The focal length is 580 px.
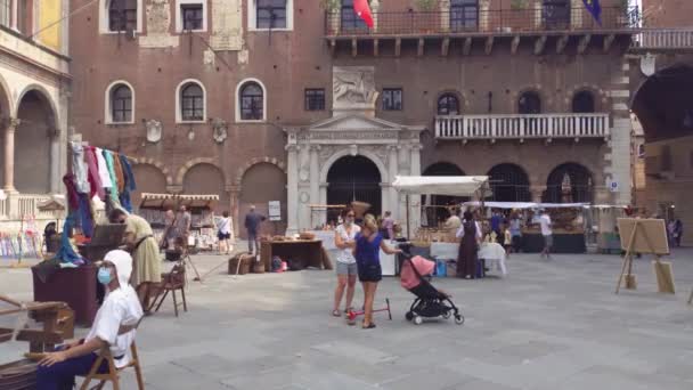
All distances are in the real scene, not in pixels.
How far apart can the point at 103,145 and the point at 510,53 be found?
17.6 meters

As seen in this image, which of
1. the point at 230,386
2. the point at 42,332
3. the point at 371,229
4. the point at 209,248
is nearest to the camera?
the point at 42,332

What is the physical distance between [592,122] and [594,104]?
1.18 m

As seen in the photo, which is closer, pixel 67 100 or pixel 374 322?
pixel 374 322

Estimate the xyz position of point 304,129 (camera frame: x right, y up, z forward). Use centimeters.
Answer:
(-171, 269, 2369)

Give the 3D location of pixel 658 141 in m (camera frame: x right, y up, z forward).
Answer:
(17.06, 2.90, 31.58)

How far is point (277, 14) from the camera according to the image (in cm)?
2486

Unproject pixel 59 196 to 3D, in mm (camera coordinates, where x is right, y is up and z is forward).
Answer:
(-11364, -68, 22875)

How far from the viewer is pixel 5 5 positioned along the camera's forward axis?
20766 millimetres

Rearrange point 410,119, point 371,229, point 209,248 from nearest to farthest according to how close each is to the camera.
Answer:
point 371,229 < point 209,248 < point 410,119

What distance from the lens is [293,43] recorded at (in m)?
24.6

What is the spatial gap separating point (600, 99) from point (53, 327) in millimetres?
23628

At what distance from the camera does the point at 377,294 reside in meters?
10.8

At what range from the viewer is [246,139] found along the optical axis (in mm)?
24438

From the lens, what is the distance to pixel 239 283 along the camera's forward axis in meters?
12.2

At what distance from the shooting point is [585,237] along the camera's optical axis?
21094 mm

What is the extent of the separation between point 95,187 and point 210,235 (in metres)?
11.2

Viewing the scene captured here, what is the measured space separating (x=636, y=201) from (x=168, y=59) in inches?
1244

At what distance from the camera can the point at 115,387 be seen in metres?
4.12

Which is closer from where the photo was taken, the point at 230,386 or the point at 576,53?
the point at 230,386

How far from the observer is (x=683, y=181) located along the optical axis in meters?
29.6

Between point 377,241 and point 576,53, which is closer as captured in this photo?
point 377,241

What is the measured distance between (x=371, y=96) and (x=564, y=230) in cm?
936
